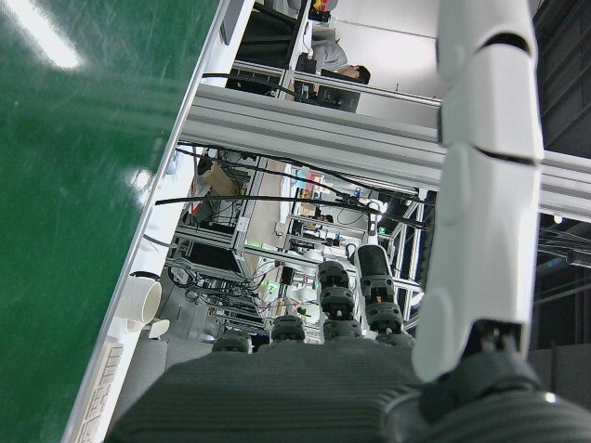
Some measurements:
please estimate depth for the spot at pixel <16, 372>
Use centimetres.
Around 17.8 centimetres.

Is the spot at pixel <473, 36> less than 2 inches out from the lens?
No.

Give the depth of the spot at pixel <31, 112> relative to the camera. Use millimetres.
It's roughly 148 millimetres from the lens.

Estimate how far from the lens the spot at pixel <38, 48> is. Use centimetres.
14.4 centimetres from the camera.

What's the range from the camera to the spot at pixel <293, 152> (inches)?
Close to 18.3 inches.

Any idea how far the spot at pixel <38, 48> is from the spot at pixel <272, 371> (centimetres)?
The distance is about 13.3 centimetres.

